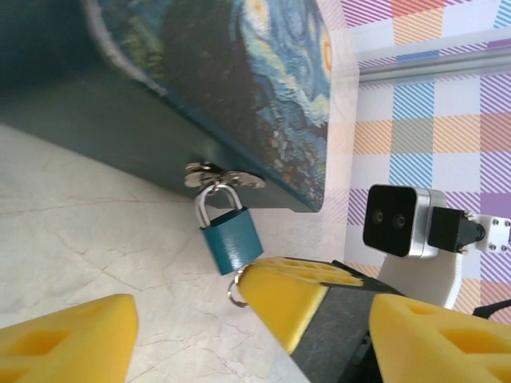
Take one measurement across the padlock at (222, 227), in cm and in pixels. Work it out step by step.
Physical size: about 2.4 cm
Endpoints: (203, 236), (250, 215)
Size in the image = sqrt((250 - 203)^2 + (236 - 215)^2) = 51 px
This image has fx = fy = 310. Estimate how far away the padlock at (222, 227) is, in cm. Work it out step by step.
Depth = focal length * physical size / size in the image = 310 * 2.4 / 51 = 14.6 cm
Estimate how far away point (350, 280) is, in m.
0.164
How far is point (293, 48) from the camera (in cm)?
15.9
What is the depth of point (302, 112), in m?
0.171
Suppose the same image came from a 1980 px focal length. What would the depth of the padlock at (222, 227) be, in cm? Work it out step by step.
Depth = focal length * physical size / size in the image = 1980 * 2.4 / 51 = 93.2 cm
